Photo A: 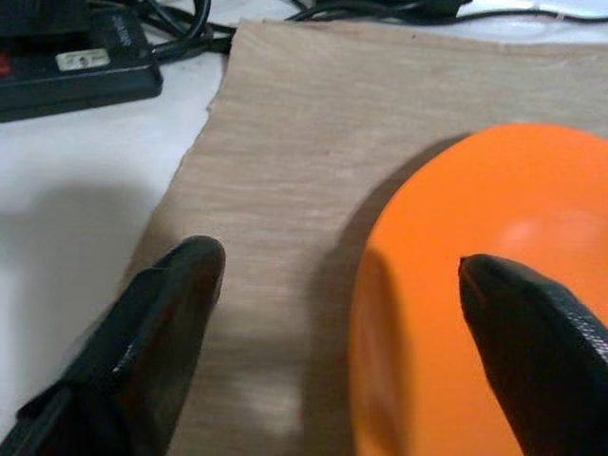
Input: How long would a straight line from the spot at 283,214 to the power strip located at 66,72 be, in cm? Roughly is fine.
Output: 14 centimetres.
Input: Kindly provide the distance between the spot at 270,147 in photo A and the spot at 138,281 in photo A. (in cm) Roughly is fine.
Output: 13 centimetres.
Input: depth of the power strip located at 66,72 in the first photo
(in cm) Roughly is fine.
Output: 20 centimetres.
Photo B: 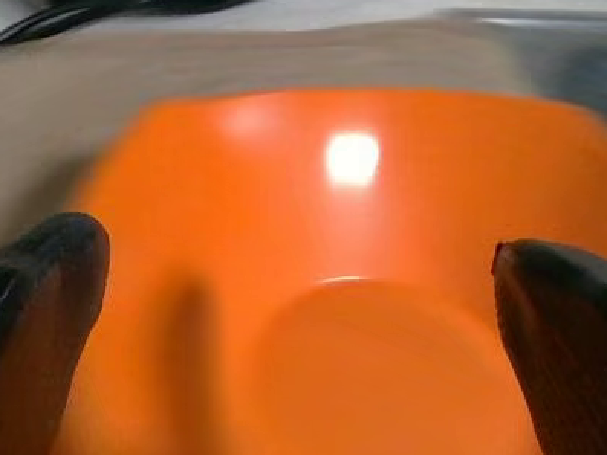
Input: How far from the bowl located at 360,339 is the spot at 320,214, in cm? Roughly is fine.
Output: 4 centimetres.
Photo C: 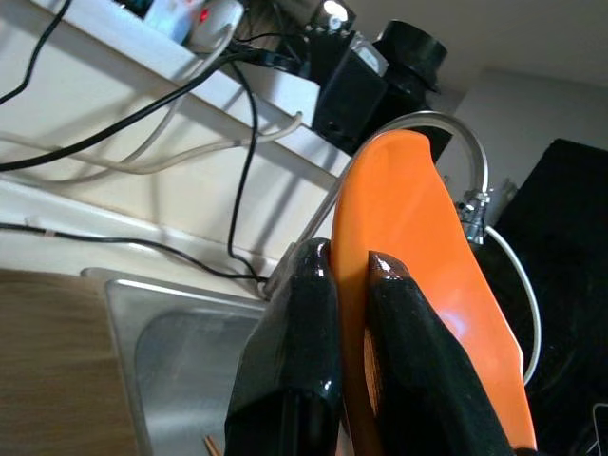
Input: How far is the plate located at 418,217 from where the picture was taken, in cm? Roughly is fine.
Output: 16 centimetres.
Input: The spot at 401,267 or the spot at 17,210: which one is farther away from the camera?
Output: The spot at 17,210.
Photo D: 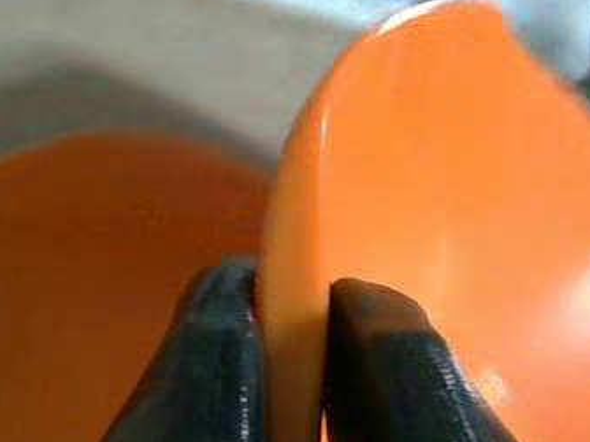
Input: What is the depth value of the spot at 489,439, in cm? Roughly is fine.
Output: 7 centimetres.
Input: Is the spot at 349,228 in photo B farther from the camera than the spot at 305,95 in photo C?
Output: No.
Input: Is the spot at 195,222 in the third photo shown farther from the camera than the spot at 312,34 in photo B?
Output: Yes.
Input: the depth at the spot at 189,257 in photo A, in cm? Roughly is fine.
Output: 8 centimetres.
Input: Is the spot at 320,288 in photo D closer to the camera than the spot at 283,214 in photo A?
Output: Yes.
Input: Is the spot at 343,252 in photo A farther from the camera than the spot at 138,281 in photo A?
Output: Yes.
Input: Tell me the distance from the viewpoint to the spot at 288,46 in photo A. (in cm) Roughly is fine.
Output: 25 centimetres.
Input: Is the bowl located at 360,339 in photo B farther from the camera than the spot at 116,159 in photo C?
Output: No.
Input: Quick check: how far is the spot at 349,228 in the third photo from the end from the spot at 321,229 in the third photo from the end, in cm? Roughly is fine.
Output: 1 centimetre.
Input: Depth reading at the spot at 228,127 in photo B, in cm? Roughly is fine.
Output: 20 centimetres.
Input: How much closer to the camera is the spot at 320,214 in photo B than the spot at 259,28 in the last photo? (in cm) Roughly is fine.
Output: 12 centimetres.
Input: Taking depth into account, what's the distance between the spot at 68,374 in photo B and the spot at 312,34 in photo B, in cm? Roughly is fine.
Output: 32 centimetres.
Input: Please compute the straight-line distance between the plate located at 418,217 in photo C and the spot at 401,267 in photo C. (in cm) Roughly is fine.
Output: 8 centimetres.
